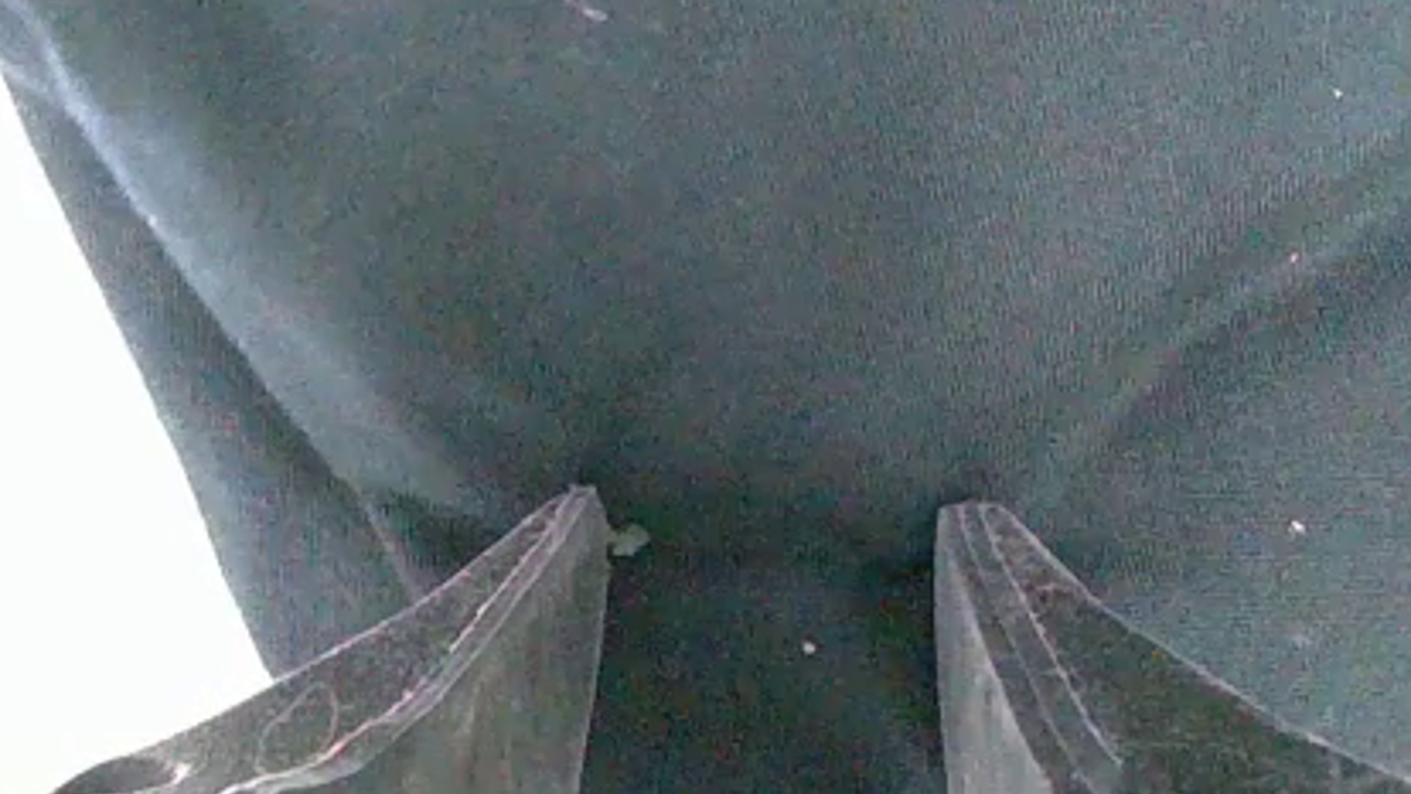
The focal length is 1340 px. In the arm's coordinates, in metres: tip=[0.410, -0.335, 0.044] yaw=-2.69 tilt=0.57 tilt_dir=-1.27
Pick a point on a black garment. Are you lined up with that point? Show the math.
Black garment: at (1215, 52)
Going straight down, the gripper lands at: (776, 531)
Offset right in the image ≈ 0.043 m
Offset up in the image ≈ 0.052 m
Image right, in the arm's axes = (cos(yaw), sin(yaw)) = (cos(-2.69), sin(-2.69)) = (-0.900, -0.436)
Image up, in the arm's axes = (-sin(yaw), cos(yaw)) = (0.436, -0.900)
Move = offset right × image right + offset up × image up = 0.043 × (-0.900, -0.436) + 0.052 × (0.436, -0.900) = (-0.016, -0.066) m
Goal = tip + move = (0.410, -0.335) + (-0.016, -0.066) = (0.394, -0.401) m
Distance to move = √((-0.016)² + (-0.066)²) = 0.068 m
Lined up (within 0.02 m)? 0.068 ≥ 0.02, so no
